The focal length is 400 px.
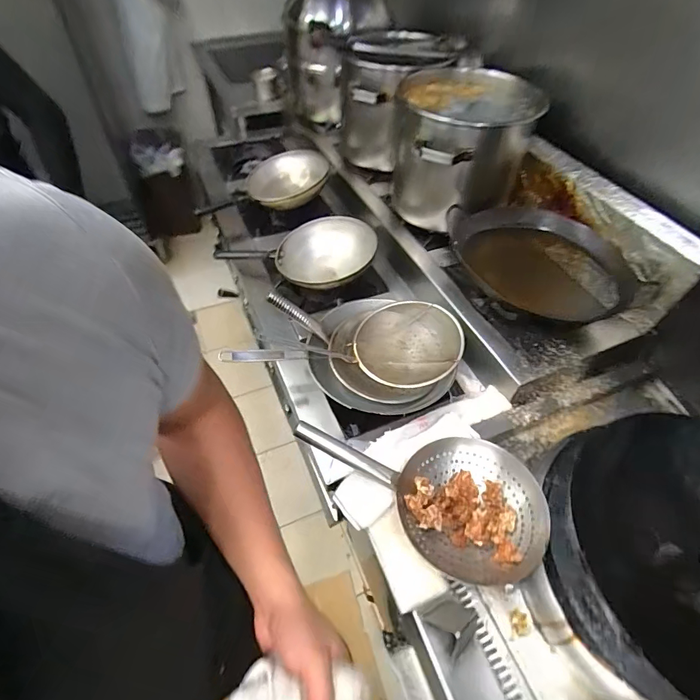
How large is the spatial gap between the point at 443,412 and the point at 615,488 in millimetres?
317

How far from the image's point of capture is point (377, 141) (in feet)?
4.04

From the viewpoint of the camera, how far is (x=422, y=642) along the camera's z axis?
1.903 ft

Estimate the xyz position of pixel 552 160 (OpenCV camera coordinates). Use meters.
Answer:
(0.520, -0.488, 1.034)

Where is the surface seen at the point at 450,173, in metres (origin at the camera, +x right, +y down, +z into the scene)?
(0.255, -0.448, 1.025)

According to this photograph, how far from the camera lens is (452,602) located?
0.61m

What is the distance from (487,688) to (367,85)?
1.28 m

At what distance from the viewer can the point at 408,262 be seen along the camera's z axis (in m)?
1.10

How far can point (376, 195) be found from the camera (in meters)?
1.21

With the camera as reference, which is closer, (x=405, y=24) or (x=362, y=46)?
(x=362, y=46)

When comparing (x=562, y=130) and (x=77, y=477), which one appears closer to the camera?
(x=77, y=477)

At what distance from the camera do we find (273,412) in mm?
1381

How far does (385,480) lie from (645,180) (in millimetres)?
839

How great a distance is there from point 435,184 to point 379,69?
1.098ft

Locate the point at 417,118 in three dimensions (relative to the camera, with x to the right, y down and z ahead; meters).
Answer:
(0.159, -0.542, 0.943)

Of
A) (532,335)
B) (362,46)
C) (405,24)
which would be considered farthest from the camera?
(405,24)

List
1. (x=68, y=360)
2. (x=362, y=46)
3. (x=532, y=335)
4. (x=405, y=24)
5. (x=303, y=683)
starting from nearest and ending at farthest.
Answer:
(x=68, y=360), (x=303, y=683), (x=532, y=335), (x=362, y=46), (x=405, y=24)

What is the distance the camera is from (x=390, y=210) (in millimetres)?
1158

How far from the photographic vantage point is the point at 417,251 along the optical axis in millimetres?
1087

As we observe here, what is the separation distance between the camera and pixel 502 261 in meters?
1.15

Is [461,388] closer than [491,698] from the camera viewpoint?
No

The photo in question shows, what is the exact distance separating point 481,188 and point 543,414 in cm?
57.2

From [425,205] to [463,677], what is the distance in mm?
1071
